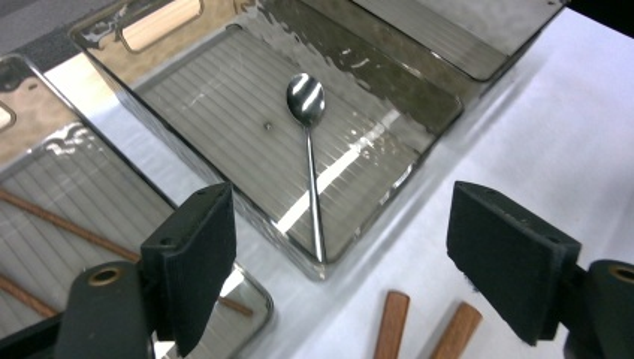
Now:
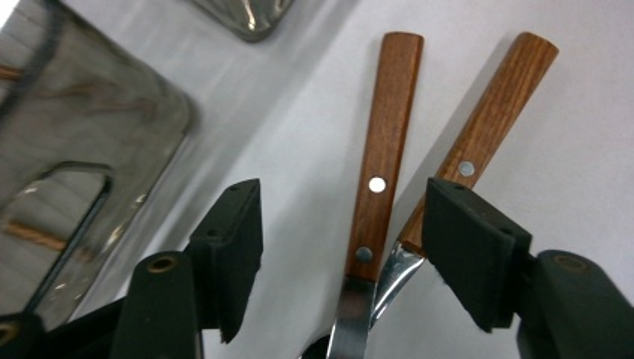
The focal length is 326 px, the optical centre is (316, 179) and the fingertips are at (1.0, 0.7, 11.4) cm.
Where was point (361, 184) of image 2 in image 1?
out of view
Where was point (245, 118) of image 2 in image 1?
[304, 326]
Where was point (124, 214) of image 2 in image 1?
out of view
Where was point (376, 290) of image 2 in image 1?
out of view
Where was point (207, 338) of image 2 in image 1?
out of view
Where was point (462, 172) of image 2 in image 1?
out of view
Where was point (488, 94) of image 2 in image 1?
[444, 337]
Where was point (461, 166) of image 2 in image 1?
out of view
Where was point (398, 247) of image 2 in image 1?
out of view
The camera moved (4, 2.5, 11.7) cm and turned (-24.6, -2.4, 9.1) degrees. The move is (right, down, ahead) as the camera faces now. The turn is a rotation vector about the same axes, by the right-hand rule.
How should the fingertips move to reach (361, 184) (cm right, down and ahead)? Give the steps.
Same point in image 1: out of view, so can't triangulate
Estimated depth ≈ 12.7 cm
Right of the camera = (x − centre x) × depth / focal length = (361 − 316) × 12.7 / 326 = 1.8 cm
Down from the camera = (y − centre y) × depth / focal length = (184 − 179) × 12.7 / 326 = 0.2 cm
Offset = (right, down, depth) − fingertips = (1.8, 0.2, 12.7) − (1.0, 0.7, 11.4) = (0.8, -0.5, 1.3) cm
Would closing now pinch that exact spot? maybe
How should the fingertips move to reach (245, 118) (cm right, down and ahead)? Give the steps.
Same point in image 1: (304, 326)
Lens distortion: small
Corrected for the turn = (304, 326) rotated by (24.6, 2.4, -9.1) degrees = (329, 177)
Parallax in x = 329 − 245 = 84 px
Pixels from centre = 329 − 316 = 13 px
Depth = (focal length × move right − pixels from centre × move ahead) / parallax = (326 × 4 − 13 × 11.7) / 84 = (1304 − 152.1) / 84 = 1151.9 / 84 = 13.7 cm
Right of the camera = (x − centre x) × depth / focal length = (245 − 316) × 13.7 / 326 = -3.0 cm
Down from the camera = (y − centre y) × depth / focal length = (118 − 179) × 13.7 / 326 = -2.6 cm
Offset = (right, down, depth) − fingertips = (-3.0, -2.6, 13.7) − (1.0, 0.7, 11.4) = (-4.0, -3.3, 2.3) cm
Would closing now pinch that exact spot? no
